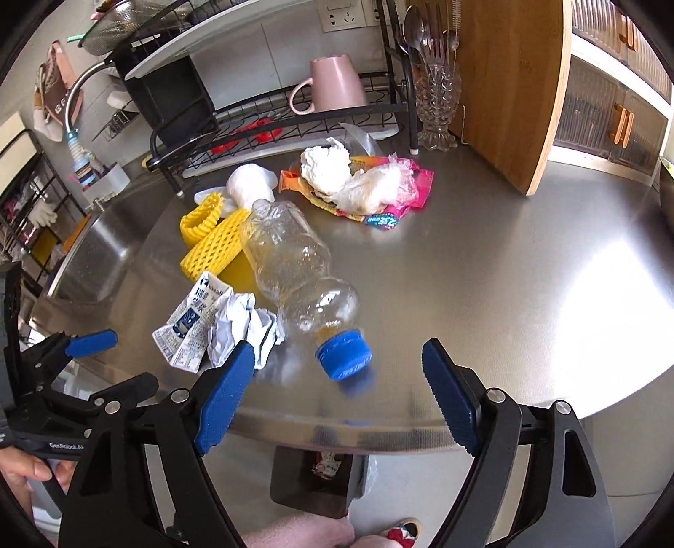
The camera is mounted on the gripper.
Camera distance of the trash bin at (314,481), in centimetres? 58.2 centimetres.
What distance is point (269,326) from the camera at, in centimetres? 16.9 centimetres.
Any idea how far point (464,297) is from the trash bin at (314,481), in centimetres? 72.1 centimetres.
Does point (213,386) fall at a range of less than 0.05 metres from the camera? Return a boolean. False
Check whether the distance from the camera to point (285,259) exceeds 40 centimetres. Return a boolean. False
